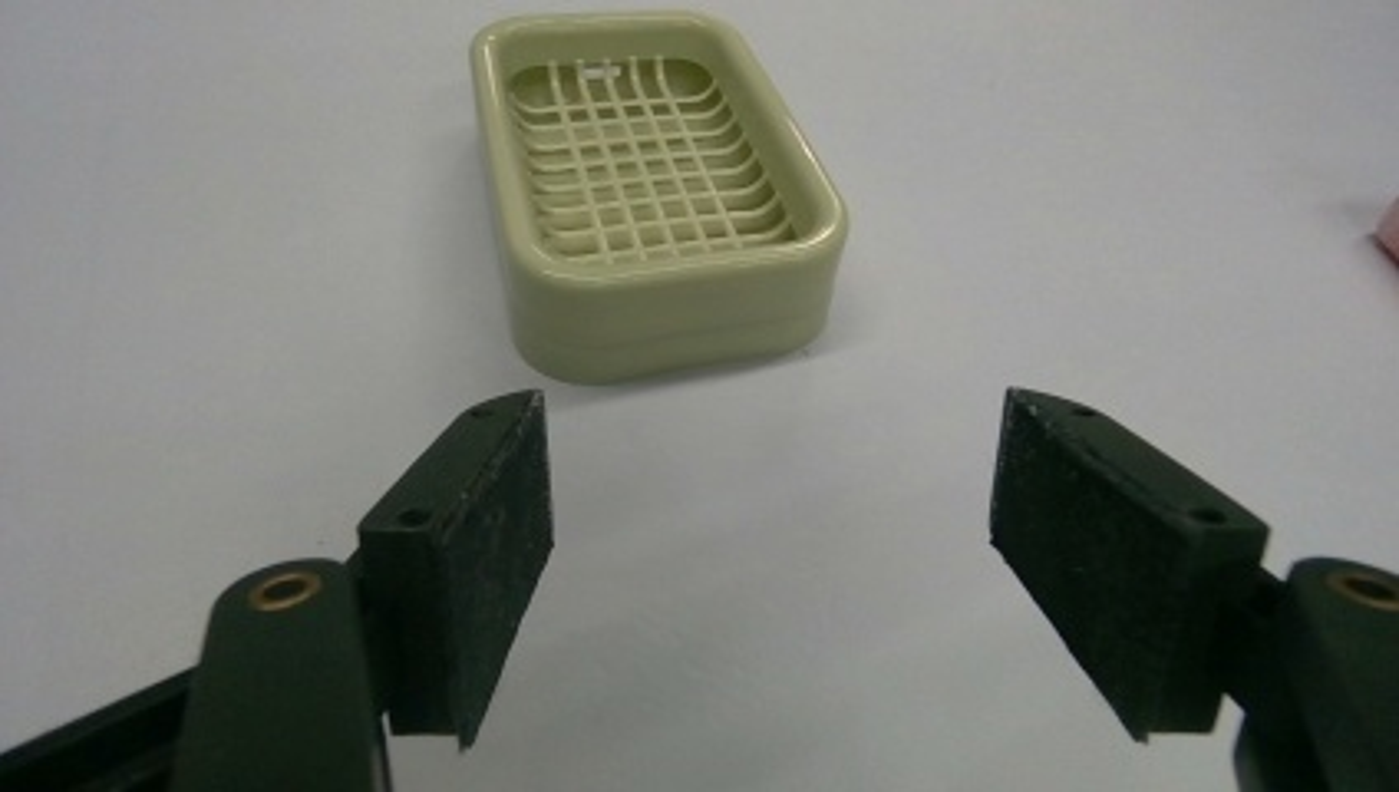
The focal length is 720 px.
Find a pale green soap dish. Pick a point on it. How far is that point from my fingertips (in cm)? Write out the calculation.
Where the fingertips would meet: at (760, 443), depth ≈ 11.4 cm
Pale green soap dish: at (671, 222), depth ≈ 19.5 cm
Ahead = object depth − fingertip depth = 19.5 − 11.4 = 8.1 cm
Right of the fingertips ≈ -1.7 cm
Down from the fingertips ≈ -5.5 cm
Straight-line distance = √(ahead² + right² + down²) = √(8.1² + (-1.7)² + (-5.5)²) = 9.9 cm
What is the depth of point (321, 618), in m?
0.06
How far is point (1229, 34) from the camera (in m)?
0.34
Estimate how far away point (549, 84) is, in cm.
23.3
